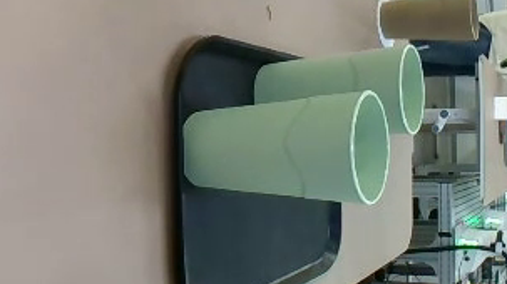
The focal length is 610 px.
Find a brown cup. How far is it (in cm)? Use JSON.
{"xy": [447, 15], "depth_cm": 95.6}
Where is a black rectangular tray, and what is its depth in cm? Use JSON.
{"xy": [253, 246], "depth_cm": 61.9}
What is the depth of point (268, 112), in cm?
46.7
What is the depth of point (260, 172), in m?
0.461
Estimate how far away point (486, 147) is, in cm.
205.5
